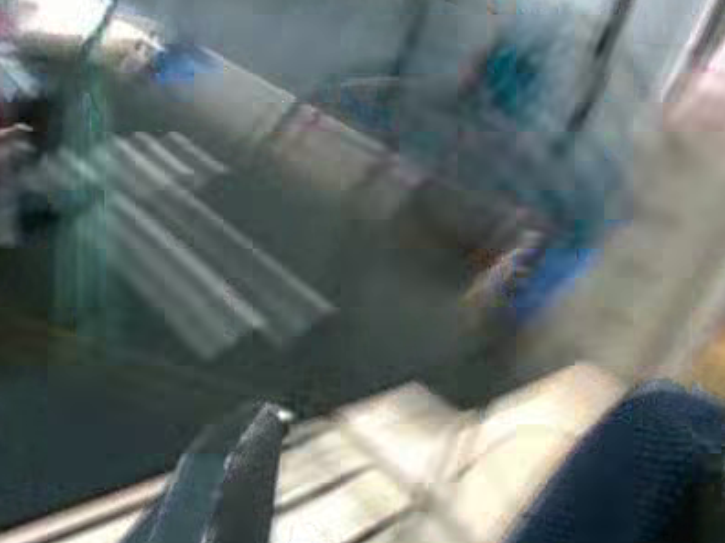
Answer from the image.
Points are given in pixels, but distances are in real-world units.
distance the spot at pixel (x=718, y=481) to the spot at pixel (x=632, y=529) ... 0.013 metres
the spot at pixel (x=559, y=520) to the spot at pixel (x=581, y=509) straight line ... 0.003 metres
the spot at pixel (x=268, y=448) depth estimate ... 0.099 metres
